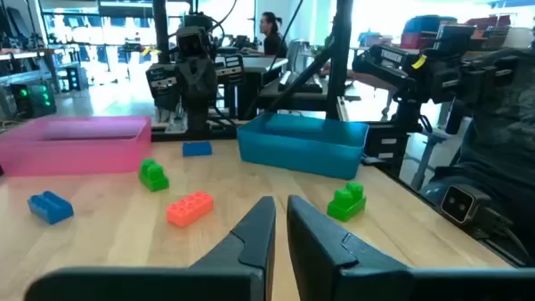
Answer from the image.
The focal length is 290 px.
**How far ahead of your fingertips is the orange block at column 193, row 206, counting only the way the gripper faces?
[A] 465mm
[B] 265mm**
B

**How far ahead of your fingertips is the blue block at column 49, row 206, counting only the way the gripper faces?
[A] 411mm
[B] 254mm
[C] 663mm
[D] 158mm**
B

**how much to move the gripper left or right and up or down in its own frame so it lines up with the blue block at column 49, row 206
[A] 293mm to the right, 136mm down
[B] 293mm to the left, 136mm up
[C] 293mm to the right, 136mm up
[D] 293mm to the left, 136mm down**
D

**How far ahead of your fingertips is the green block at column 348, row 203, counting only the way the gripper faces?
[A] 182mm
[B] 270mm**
B

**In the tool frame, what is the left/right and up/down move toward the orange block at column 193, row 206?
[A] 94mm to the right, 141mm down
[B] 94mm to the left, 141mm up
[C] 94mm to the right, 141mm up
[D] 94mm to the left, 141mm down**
D

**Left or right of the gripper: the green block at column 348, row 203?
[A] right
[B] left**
A

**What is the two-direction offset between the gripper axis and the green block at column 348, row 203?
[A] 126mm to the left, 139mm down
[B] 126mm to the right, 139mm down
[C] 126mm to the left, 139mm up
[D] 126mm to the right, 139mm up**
B

